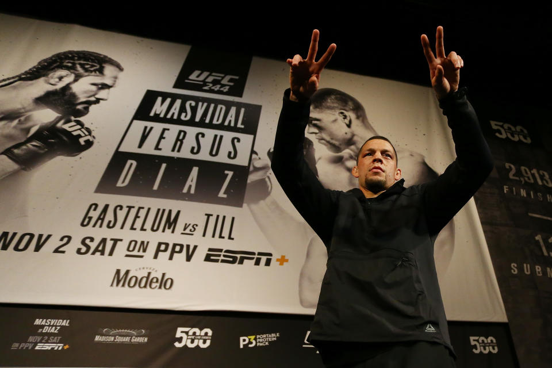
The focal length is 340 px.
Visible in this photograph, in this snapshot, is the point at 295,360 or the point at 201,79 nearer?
the point at 295,360

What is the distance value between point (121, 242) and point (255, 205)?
780mm

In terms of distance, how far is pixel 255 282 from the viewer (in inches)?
72.7

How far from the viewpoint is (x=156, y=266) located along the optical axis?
1.81 m

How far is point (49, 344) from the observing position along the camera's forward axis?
153 cm

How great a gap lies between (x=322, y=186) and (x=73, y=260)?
4.59 ft

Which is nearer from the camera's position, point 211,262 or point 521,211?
point 211,262

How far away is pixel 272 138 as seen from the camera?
2.40 m

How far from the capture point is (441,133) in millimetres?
2738

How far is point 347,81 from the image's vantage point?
288cm

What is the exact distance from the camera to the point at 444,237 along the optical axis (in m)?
2.22

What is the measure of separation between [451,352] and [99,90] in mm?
2591

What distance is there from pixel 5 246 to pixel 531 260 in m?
3.18

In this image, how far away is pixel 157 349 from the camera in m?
1.60

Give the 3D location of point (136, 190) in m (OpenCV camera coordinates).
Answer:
(-0.84, 0.04, 2.04)

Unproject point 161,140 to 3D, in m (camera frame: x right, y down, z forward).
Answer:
(-0.77, -0.30, 2.28)

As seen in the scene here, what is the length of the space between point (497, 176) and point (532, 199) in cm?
29

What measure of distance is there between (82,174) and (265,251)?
120 cm

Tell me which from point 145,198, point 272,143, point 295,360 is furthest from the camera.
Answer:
point 272,143

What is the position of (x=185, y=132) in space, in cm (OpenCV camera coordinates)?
(-63, -36, 234)

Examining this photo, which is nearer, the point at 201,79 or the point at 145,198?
the point at 145,198

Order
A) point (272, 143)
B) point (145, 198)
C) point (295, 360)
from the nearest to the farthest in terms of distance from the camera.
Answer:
point (295, 360)
point (145, 198)
point (272, 143)

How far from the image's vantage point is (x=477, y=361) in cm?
183
